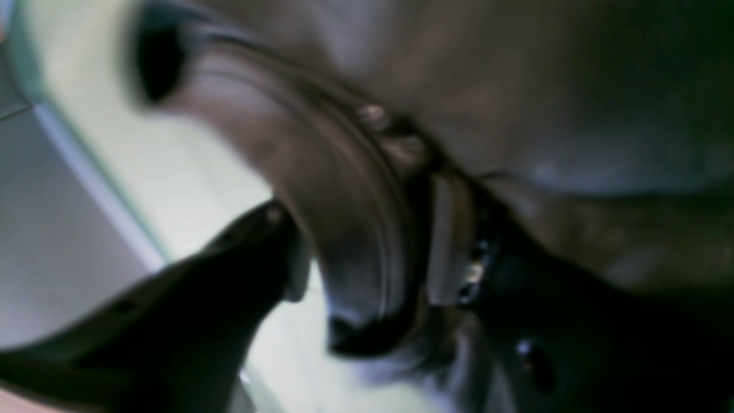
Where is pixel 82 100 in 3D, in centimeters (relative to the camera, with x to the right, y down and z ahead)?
(-30.4, -11.5, 32.0)

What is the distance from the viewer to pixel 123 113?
0.939 feet

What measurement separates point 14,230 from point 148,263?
16.3 cm

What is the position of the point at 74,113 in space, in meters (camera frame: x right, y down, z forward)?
(-0.342, -0.110, 0.350)

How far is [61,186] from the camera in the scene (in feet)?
1.427

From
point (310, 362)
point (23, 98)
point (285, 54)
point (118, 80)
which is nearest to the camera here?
point (285, 54)

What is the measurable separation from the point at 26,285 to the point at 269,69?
56.7cm

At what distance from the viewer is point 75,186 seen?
1.461ft

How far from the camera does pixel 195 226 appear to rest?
311 mm

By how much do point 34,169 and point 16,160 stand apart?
0.020 metres

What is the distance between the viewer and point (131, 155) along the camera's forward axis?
0.324 metres

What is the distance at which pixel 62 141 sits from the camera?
0.428 meters

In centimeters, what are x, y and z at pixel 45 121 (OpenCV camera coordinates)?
(-44.8, -12.1, 41.7)

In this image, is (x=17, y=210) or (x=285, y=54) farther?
(x=17, y=210)

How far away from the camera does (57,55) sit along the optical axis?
301 mm

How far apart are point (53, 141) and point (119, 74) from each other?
29.5 centimetres

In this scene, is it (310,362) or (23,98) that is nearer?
(310,362)

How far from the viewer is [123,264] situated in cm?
48.7

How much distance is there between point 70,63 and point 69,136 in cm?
15.2

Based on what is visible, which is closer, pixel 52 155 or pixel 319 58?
pixel 319 58

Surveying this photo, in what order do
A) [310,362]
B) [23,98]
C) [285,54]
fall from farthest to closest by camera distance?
[23,98]
[310,362]
[285,54]

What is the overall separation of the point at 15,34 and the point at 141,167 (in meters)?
0.220

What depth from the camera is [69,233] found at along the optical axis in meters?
0.446
